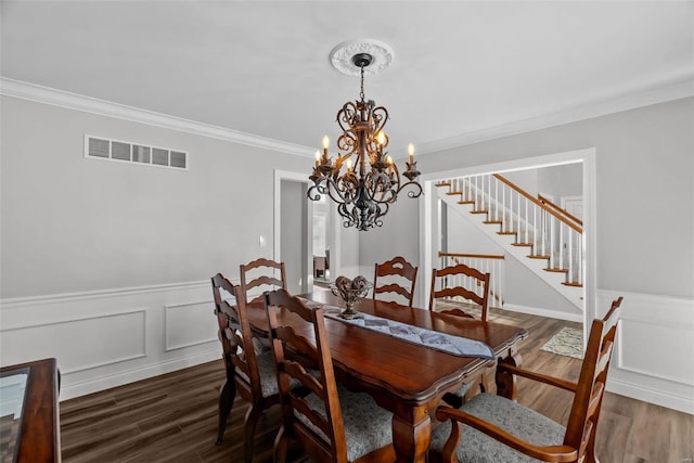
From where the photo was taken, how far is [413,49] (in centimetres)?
200

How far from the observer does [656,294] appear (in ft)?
8.67

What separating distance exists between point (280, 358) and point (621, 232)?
119 inches

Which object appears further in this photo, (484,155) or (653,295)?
(484,155)

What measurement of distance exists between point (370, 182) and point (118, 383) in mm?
2898

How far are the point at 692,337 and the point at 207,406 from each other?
3790 millimetres

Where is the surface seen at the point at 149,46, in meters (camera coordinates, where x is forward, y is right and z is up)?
(2.00, -1.21, 1.13)

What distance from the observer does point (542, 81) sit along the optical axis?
2471mm

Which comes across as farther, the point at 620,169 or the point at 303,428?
the point at 620,169

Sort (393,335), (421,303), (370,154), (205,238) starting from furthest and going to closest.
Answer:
(421,303) > (205,238) > (370,154) > (393,335)

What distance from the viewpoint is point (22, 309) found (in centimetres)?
253

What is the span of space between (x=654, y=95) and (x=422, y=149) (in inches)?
85.0

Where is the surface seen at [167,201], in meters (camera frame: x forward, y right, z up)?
(3.24, -1.78, 0.30)

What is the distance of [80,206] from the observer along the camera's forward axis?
279 centimetres

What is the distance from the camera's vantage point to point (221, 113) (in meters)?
3.09

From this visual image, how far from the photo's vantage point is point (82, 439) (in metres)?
2.16

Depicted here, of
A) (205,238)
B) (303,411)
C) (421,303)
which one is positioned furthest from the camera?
(421,303)

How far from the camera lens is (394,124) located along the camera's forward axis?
337 centimetres

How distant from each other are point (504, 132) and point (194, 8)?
3.03 m

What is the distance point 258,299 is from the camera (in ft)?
9.11

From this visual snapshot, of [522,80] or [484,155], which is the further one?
[484,155]

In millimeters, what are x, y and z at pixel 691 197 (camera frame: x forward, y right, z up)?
(2500, 2638, 258)

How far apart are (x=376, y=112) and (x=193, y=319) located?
278 cm
